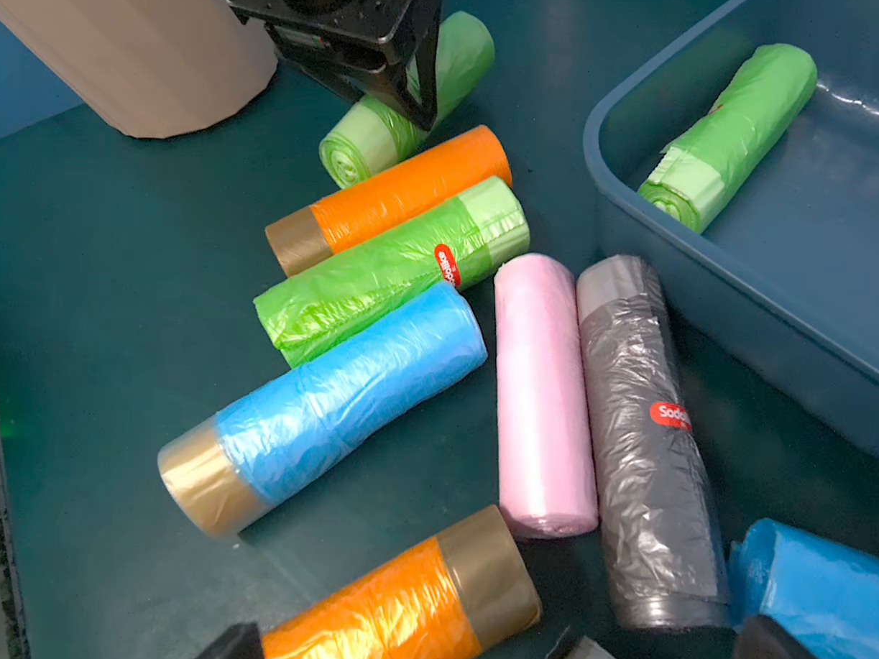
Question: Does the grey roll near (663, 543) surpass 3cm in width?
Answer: Yes.

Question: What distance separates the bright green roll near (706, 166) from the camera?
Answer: 26.7cm.

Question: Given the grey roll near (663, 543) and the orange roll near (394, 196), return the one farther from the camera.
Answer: The orange roll.

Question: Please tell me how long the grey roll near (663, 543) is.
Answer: 15.7cm.

